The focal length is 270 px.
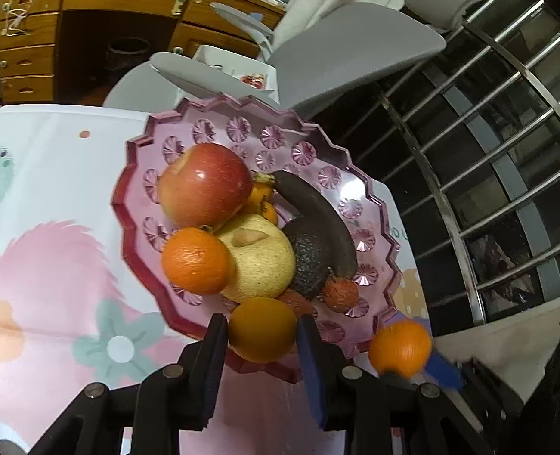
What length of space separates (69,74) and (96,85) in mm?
247

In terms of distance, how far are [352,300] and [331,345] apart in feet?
0.408

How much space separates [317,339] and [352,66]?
1.600 ft

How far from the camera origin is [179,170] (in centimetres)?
16.2

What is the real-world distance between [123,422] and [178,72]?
0.383 meters

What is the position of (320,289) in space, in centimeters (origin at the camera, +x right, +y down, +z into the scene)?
(3.5, 5.3, 22.3)

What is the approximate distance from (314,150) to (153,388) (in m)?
0.293

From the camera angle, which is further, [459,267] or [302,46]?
[302,46]

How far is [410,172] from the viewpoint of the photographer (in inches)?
23.54

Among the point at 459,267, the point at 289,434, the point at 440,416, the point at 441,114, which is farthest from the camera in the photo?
the point at 441,114

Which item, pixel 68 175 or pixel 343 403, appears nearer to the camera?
pixel 343 403

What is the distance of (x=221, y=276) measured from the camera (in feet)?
0.476

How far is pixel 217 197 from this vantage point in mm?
164

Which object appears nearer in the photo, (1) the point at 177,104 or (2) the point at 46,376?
(2) the point at 46,376

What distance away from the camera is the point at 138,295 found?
17.9 cm

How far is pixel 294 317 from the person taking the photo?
120 millimetres

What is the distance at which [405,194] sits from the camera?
60.6 cm

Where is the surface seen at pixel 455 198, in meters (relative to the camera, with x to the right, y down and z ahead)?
(0.389, -0.075, 0.494)

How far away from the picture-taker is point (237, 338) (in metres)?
0.107

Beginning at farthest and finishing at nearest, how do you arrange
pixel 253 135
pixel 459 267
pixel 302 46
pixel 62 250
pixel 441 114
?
1. pixel 302 46
2. pixel 441 114
3. pixel 459 267
4. pixel 253 135
5. pixel 62 250

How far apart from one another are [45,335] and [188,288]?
125 millimetres

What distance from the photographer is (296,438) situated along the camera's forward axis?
0.598ft

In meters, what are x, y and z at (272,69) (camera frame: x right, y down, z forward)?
(-0.012, -0.482, 0.704)
